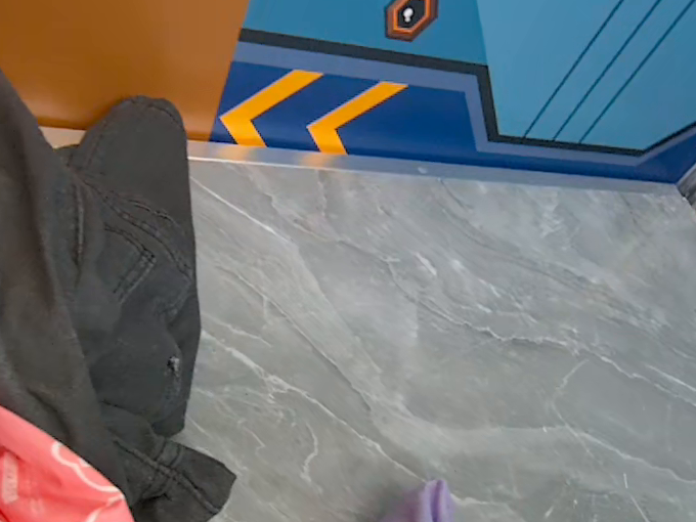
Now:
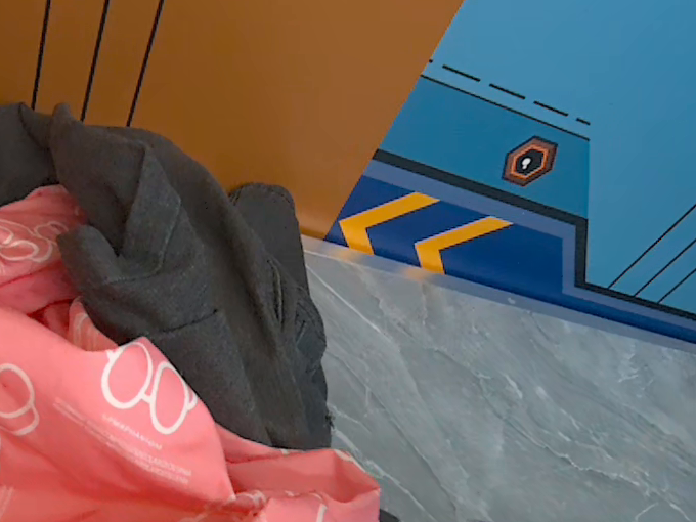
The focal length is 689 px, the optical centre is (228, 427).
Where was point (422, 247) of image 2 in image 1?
[316, 129]
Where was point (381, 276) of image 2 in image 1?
[274, 170]
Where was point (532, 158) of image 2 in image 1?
[414, 7]
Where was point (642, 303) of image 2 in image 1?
[562, 146]
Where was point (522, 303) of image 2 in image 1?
[433, 170]
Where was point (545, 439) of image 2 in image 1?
[463, 315]
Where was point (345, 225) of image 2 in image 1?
[228, 120]
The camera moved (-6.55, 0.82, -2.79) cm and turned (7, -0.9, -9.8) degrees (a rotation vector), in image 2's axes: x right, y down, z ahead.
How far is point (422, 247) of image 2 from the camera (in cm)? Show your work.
Match in image 1: (316, 129)
Lens distortion: small, but non-square pixels can throw off triangulation
Estimated depth ≈ 66.9 cm
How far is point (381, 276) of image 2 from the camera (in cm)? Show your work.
Match in image 1: (274, 170)
Lens distortion: small, but non-square pixels can throw off triangulation
Estimated depth ≈ 62.2 cm
